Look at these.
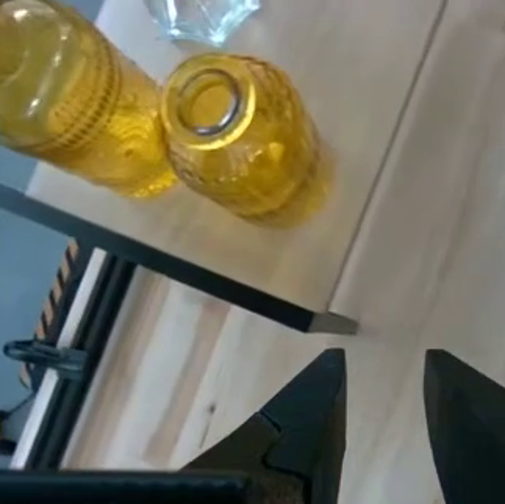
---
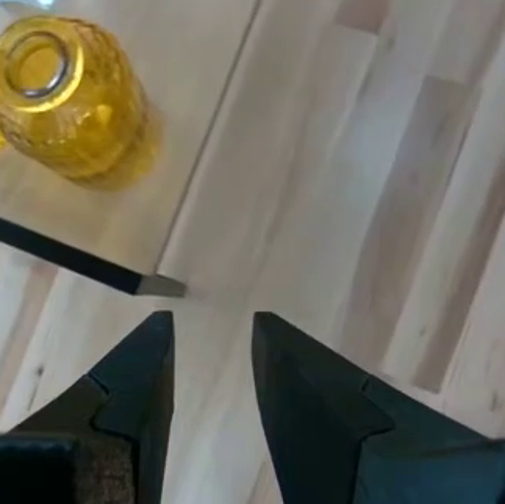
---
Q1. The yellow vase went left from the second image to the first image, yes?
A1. no

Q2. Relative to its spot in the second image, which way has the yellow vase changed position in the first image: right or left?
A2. right

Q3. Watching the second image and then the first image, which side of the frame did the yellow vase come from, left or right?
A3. left

